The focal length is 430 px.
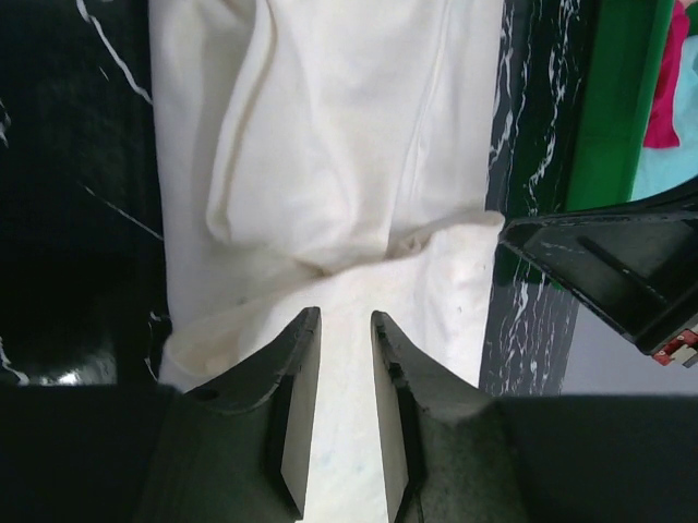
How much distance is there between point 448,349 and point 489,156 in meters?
0.135

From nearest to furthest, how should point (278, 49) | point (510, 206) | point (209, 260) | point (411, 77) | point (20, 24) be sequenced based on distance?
point (20, 24)
point (278, 49)
point (209, 260)
point (411, 77)
point (510, 206)

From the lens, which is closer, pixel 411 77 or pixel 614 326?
pixel 411 77

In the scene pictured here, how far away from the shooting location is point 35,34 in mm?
105

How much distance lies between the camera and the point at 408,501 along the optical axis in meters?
0.071

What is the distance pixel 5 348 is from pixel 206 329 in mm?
53

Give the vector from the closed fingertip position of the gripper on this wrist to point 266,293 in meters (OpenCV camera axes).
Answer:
(-0.030, -0.009, 0.013)

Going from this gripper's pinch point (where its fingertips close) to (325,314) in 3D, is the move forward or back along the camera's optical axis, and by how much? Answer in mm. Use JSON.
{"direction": "forward", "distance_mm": 32}

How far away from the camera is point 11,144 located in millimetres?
106

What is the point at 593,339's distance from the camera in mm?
701

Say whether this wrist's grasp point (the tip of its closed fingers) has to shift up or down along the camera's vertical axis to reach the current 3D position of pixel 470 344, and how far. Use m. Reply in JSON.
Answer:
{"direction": "down", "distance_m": 0.040}

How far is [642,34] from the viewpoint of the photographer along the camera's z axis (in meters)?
0.380

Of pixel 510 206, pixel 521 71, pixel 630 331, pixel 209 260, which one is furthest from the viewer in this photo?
pixel 510 206

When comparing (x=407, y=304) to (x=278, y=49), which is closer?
(x=278, y=49)

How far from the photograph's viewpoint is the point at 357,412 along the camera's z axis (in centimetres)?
22.8

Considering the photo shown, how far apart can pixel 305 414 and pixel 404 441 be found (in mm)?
50

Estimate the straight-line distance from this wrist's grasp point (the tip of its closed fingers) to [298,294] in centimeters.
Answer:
2.7

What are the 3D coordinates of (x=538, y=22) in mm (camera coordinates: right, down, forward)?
(140, -182, 315)

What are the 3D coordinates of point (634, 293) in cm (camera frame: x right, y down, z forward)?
(13.9, 1.4, 20.6)

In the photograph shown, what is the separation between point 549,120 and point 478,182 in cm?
14.8

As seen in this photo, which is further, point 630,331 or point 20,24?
point 630,331

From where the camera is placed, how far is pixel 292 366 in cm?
9.2

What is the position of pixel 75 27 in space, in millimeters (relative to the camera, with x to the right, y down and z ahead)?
(-72, -63, 110)

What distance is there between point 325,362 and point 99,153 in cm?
12.1

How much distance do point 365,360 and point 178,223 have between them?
11.9 cm

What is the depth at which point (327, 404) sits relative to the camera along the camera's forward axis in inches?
8.10

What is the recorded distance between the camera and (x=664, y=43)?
373 millimetres
